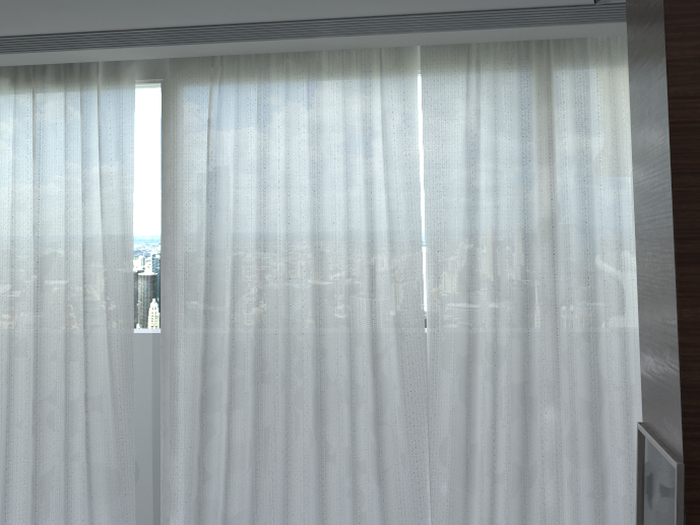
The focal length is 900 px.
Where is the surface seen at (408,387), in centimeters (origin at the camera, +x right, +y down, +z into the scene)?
(25, 52, 380)

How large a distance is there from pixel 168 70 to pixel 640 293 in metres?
2.48

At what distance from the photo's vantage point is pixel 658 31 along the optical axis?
6.84ft

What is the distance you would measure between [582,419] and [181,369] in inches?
66.8

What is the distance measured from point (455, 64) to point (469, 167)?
46cm

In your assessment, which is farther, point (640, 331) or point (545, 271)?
point (545, 271)

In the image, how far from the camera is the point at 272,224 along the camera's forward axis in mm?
3877

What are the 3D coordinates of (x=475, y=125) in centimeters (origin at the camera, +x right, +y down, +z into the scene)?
(52, -57, 370)

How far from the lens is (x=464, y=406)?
12.2ft

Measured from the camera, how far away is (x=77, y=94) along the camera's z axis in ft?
13.3

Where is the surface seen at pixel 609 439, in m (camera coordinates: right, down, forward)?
(1.05, 0.71, 3.71)

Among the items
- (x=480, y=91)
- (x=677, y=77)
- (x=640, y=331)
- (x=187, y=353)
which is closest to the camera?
(x=677, y=77)

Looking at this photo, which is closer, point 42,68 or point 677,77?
point 677,77

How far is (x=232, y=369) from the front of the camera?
153 inches

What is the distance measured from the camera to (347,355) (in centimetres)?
383

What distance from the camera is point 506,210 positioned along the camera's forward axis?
149 inches

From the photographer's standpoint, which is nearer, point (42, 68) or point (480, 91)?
point (480, 91)

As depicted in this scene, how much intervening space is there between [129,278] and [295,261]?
2.50ft

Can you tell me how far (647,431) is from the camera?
2387 mm

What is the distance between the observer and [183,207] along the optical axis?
3.92 m

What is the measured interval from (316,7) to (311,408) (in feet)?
5.57

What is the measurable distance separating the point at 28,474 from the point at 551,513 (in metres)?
2.30

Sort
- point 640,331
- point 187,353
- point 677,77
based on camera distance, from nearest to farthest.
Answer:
point 677,77 → point 640,331 → point 187,353
